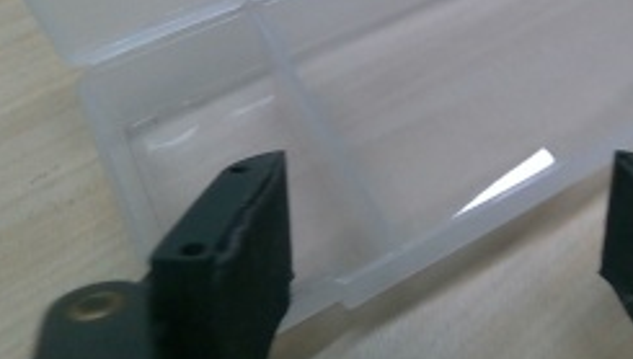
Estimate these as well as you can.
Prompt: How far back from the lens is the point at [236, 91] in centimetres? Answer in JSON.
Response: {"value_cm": 14.8}

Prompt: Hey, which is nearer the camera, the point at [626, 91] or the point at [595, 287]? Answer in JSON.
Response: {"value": "point at [595, 287]"}

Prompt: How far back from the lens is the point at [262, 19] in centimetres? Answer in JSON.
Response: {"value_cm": 15.9}

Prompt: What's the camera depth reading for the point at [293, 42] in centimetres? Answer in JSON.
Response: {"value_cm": 15.4}

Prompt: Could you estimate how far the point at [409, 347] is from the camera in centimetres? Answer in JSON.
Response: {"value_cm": 11.3}

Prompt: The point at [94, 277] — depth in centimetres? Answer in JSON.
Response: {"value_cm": 13.0}

